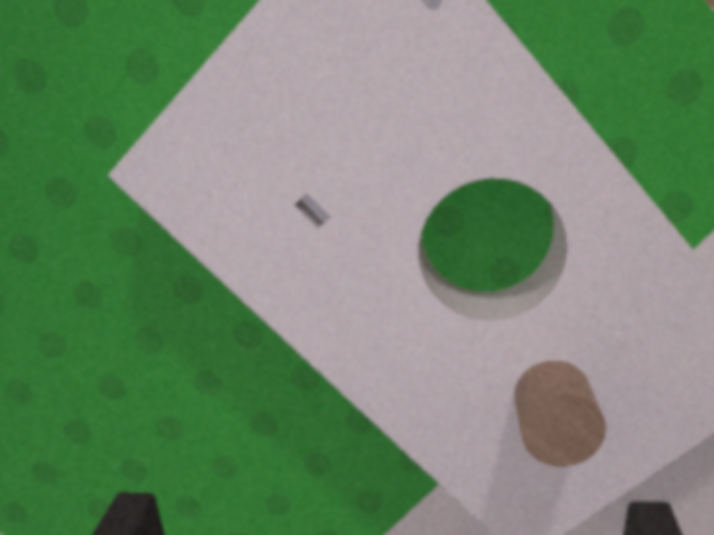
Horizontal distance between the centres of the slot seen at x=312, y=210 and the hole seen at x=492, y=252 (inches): 1.9
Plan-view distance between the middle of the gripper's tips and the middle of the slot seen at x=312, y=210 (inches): 2.1
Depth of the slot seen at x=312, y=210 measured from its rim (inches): 0.3
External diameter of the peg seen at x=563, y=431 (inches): 0.8
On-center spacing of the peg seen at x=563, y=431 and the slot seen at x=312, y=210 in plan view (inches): 3.2
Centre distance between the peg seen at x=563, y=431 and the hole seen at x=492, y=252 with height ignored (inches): 1.8
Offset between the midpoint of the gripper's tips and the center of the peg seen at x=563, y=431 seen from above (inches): 1.6
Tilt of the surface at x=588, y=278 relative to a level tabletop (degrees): 0
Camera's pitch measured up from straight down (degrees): 19
